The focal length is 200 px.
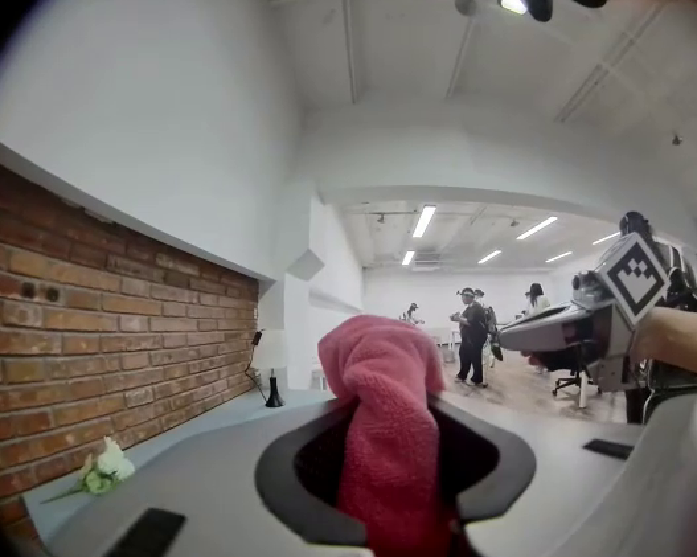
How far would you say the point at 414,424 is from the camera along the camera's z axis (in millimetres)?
67

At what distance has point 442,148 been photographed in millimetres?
1393

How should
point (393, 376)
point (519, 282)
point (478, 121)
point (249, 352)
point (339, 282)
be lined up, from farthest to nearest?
point (519, 282), point (339, 282), point (478, 121), point (249, 352), point (393, 376)

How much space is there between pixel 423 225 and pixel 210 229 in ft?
11.413

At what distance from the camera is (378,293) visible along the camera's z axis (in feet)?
15.829

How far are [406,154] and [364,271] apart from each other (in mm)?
3653

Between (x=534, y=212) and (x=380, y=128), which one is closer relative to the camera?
(x=380, y=128)

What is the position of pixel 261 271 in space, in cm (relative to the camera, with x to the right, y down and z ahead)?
(-49.5, -4.2, 111.2)

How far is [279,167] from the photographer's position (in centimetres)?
130.1

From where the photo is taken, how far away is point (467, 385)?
2449mm

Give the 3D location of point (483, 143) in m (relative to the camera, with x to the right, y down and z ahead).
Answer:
(1.137, -1.245, 1.350)

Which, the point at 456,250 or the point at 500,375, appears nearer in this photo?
the point at 500,375

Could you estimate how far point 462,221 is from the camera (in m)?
3.374

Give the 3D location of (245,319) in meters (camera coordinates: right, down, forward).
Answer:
(-0.613, 0.231, 1.122)

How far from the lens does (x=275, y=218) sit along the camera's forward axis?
1292 millimetres

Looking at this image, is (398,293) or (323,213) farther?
(398,293)

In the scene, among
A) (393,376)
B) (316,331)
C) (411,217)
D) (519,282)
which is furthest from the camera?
(519,282)

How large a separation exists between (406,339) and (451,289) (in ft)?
16.880

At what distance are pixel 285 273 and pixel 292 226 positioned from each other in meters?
0.314

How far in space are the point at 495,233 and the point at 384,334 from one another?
15.136ft

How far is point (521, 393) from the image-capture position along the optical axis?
5.752 feet

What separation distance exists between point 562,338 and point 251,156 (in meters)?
1.335

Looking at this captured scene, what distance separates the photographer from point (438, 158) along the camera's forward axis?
1384 mm
